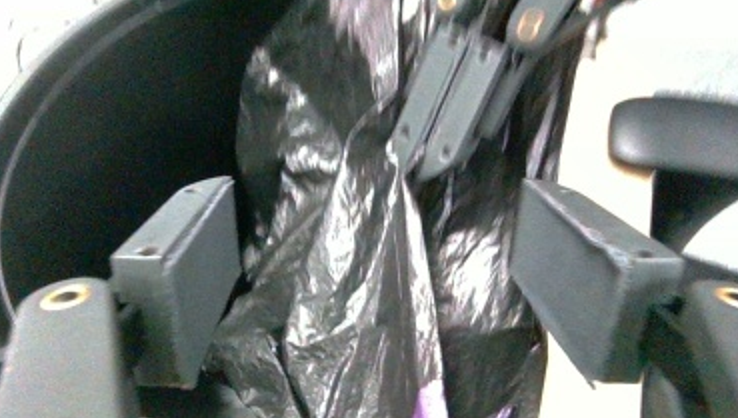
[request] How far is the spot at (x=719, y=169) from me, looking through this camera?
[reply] 430 millimeters.
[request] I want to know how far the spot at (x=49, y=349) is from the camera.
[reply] 59 millimeters.
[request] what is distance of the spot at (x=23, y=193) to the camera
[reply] 202 millimeters.
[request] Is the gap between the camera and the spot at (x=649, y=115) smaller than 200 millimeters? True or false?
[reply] False.
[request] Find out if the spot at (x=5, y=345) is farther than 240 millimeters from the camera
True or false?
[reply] False.
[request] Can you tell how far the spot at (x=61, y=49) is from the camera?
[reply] 215 millimeters.
